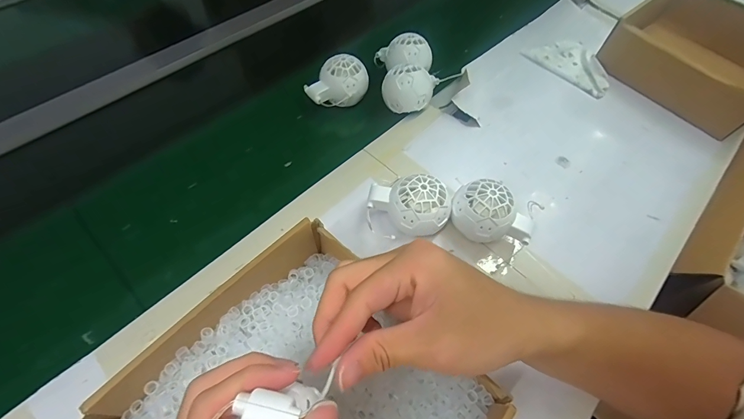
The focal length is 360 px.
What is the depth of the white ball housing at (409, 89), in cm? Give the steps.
Opposite edges: (381, 84), (437, 84)
Physical size ≈ 7.5 cm
Apparent size = 437 - 381 = 56 px
Distance = focal length * physical size / apparent size = 360 * 7.5 / 56 = 48.2 cm
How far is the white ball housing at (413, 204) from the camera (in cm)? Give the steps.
Opposite edges: (366, 204), (450, 205)
Physical size ≈ 8.5 cm
Apparent size = sqrt((450 - 366)^2 + (205 - 204)^2) = 84 px
Distance = focal length * physical size / apparent size = 360 * 8.5 / 84 = 36.4 cm
